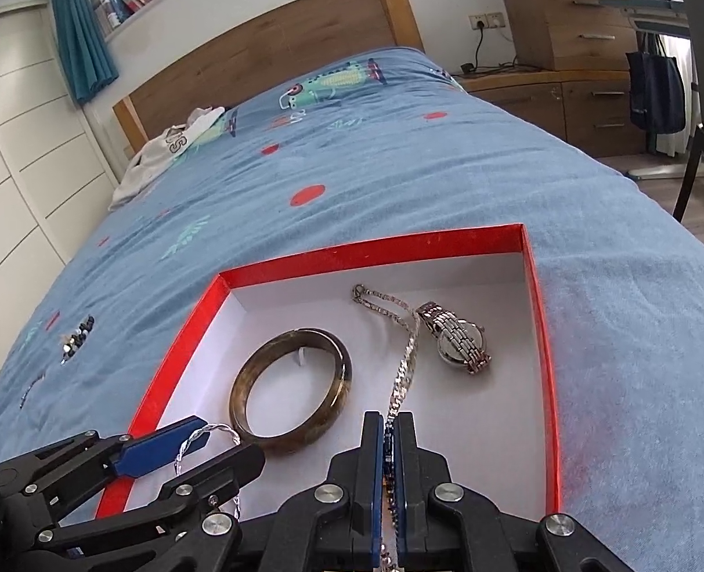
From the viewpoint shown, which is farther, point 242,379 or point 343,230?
point 343,230

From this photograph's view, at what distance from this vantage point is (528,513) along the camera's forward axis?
0.096 metres

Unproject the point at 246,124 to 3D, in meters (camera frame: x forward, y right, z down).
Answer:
(1.174, -0.389, -0.594)

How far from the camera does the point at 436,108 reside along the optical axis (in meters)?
0.610

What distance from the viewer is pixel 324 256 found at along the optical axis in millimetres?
210

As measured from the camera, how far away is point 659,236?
0.178 metres

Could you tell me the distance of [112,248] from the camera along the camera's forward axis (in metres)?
0.623

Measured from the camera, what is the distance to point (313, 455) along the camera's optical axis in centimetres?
15.1

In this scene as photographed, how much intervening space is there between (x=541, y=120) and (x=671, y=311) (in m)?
1.422

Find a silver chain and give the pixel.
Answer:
(405, 364)

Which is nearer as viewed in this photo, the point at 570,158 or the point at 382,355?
the point at 382,355

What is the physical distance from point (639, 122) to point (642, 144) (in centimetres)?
32.4

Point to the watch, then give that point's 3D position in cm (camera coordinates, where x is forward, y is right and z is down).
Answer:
(457, 340), at (15.8, 4.8, 2.5)

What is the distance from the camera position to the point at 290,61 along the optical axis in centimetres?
140.5

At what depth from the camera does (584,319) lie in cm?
14.8

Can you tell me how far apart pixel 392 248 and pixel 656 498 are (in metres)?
0.174

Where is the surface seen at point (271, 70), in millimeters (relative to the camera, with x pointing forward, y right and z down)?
(1428, -395, -1014)

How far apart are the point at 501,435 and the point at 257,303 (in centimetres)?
18.3
